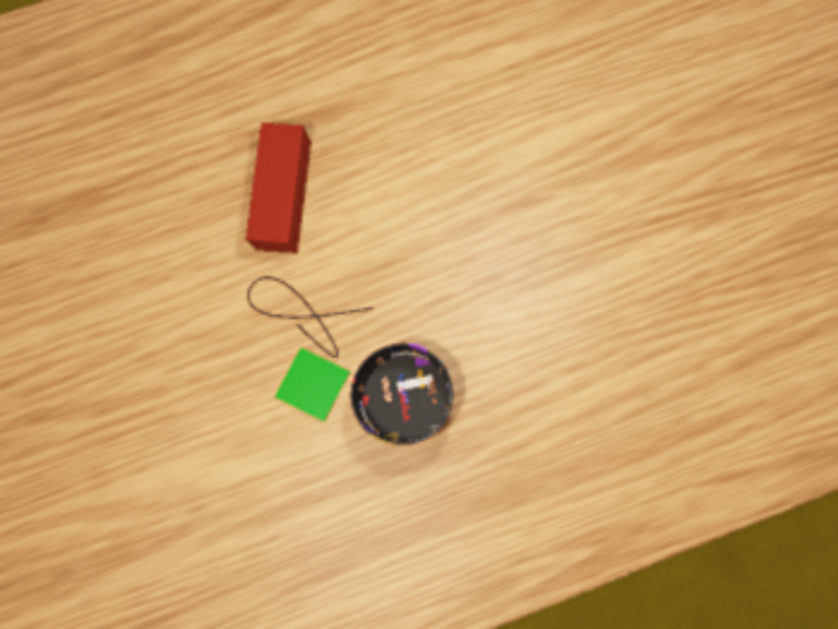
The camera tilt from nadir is 12°.
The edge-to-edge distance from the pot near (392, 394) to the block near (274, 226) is 0.142 meters.
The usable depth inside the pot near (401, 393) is 0.043 meters.
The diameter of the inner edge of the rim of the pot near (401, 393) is 0.095 meters.
